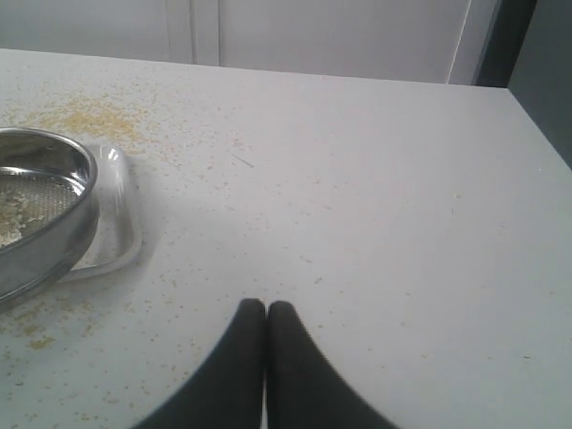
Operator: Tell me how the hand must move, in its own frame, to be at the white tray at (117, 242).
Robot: Shift 11.8 cm left, 8.8 cm down and 24.8 cm forward.
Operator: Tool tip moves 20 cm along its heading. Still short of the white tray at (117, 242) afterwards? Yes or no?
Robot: yes
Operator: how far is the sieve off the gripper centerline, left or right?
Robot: For the sieve: 19.8 cm left.
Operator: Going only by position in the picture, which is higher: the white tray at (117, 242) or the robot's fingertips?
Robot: In the picture, the white tray at (117, 242) appears higher than the robot's fingertips.
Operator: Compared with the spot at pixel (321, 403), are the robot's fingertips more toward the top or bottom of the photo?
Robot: The robot's fingertips are closer to the top edge than the spot at pixel (321, 403).
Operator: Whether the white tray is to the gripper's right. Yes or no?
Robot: no
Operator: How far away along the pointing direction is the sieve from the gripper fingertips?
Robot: Roughly 28.1 cm ahead of the tips.
